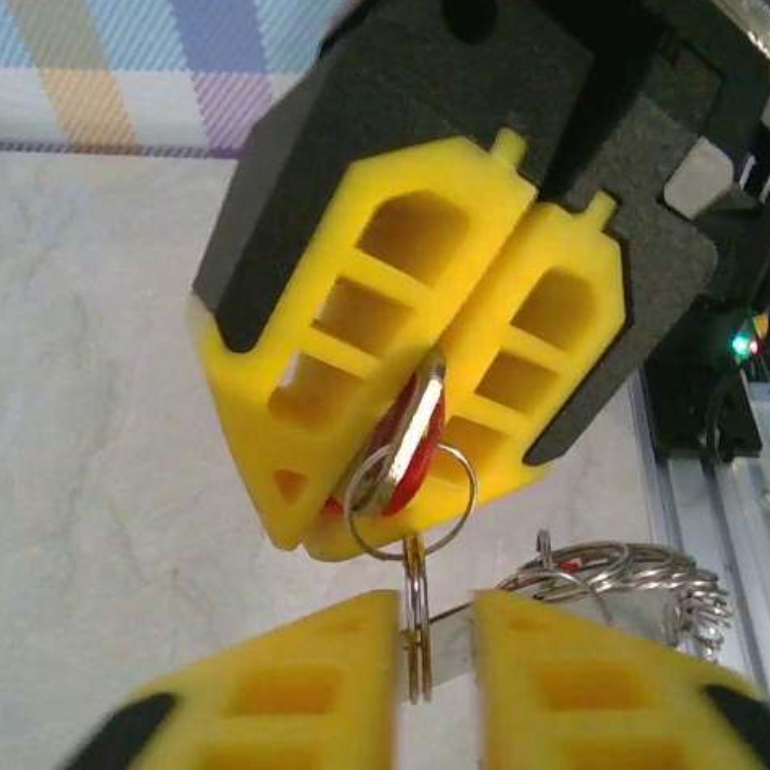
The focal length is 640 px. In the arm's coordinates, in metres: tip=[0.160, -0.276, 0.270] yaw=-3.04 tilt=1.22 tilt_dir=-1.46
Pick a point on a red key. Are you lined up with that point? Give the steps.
Red key: pixel (408, 445)
Going straight down, the gripper lands: below the picture
Offset right in the picture ≈ -0.003 m
Offset up in the picture ≈ 0.011 m
Picture right, in the arm's axes = (cos(yaw), sin(yaw)) = (cos(-3.04), sin(-3.04)) = (-0.995, -0.101)
Picture up, in the arm's axes = (-sin(yaw), cos(yaw)) = (0.101, -0.995)
Move = offset right × picture right + offset up × picture up = -0.003 × (-0.995, -0.101) + 0.011 × (0.101, -0.995) = (0.004, -0.011) m
Goal = tip + move = (0.160, -0.276) + (0.004, -0.011) = (0.164, -0.287) m
Distance to move = √(0.004² + (-0.011)²) = 0.012 m
Lined up (within 0.02 m)? 0.012 < 0.02, so yes
